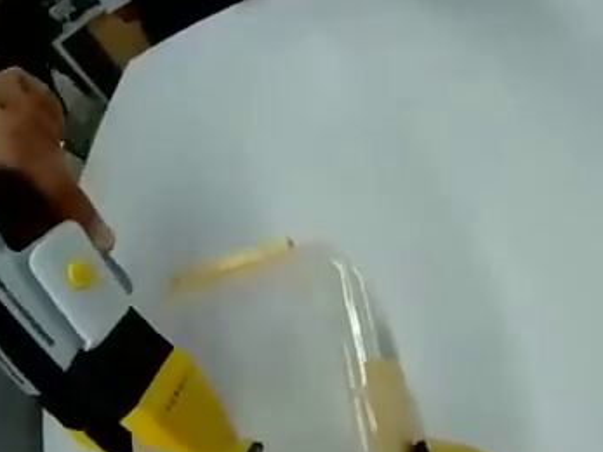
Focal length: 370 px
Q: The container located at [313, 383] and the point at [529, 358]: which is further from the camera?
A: The container located at [313, 383]
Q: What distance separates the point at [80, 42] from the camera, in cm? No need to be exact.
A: 168cm
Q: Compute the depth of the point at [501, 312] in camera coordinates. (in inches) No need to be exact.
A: 7in
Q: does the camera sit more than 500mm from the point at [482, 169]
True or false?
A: False
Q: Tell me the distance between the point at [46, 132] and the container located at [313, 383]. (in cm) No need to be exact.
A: 18cm
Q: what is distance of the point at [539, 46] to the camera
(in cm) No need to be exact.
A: 28cm
